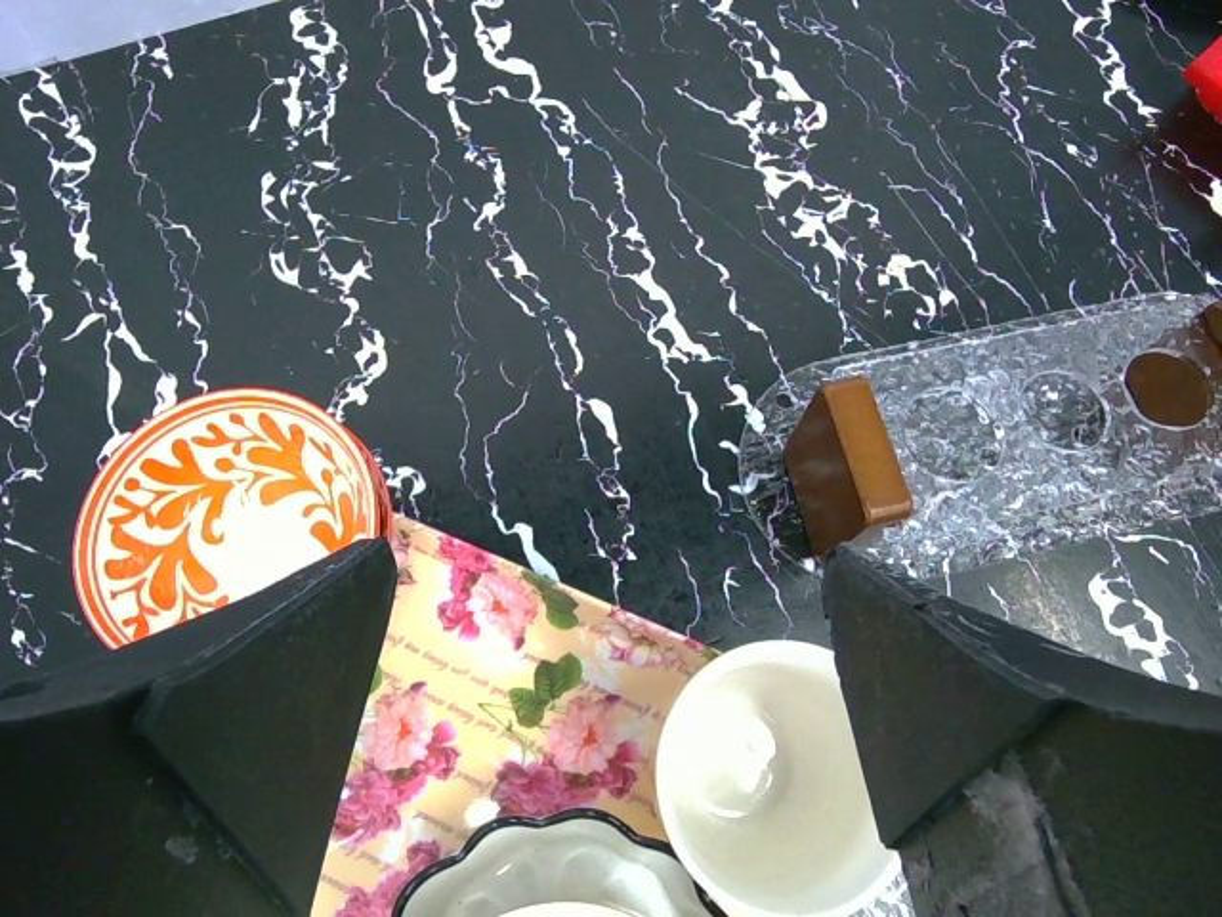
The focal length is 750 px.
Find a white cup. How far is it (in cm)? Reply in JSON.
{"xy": [783, 774], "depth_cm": 27.5}
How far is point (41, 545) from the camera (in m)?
0.354
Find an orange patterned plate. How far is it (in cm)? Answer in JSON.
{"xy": [231, 509], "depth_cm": 32.5}
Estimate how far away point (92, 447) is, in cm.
37.0
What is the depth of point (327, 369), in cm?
38.4
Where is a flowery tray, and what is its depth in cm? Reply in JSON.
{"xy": [478, 667], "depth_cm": 33.2}
